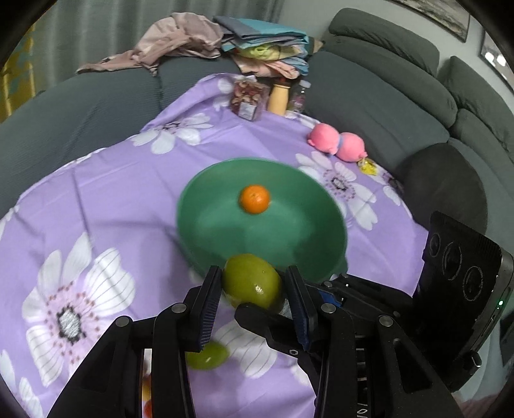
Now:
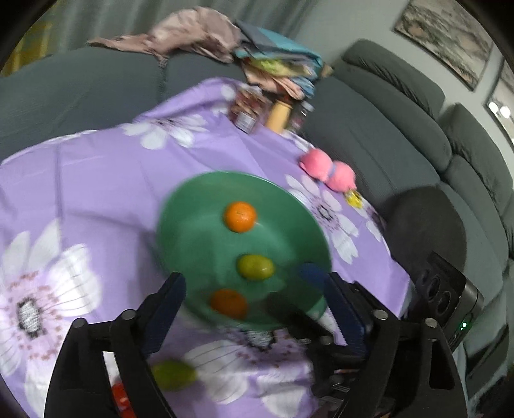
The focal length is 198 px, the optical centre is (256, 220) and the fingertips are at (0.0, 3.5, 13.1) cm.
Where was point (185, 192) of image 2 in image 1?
[199, 185]
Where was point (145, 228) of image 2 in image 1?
[167, 225]
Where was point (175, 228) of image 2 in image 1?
[194, 220]
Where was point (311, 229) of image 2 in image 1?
[325, 202]
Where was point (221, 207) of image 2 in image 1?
[235, 193]
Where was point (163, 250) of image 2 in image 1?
[186, 241]
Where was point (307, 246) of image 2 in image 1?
[324, 218]
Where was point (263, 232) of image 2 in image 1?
[280, 210]
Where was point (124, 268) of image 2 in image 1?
[153, 262]
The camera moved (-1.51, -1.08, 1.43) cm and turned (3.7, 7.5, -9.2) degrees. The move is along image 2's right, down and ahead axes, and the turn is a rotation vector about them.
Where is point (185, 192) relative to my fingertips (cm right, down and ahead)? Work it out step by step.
Same point in image 1: (199, 185)
Lens distortion: too large to triangulate
Estimated depth: about 22.4 cm
Right of the camera: about -8.4 cm
Down from the camera: about -3.4 cm
Offset = (right, down, depth) - fingertips = (-8.4, -3.4, 22.4) - (0.0, 3.5, 13.1) = (-8.4, -6.9, 9.3) cm
Is that point where the fingertips would close? no
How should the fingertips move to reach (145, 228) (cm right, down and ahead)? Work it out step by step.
Same point in image 1: (167, 225)
Lens distortion: too large to triangulate
Estimated depth: about 23.4 cm
Right of the camera: about -14.6 cm
Down from the camera: about 1.1 cm
Offset = (right, down, depth) - fingertips = (-14.6, 1.1, 23.4) - (0.0, 3.5, 13.1) = (-14.6, -2.4, 10.3) cm
Is that point where the fingertips would close? no
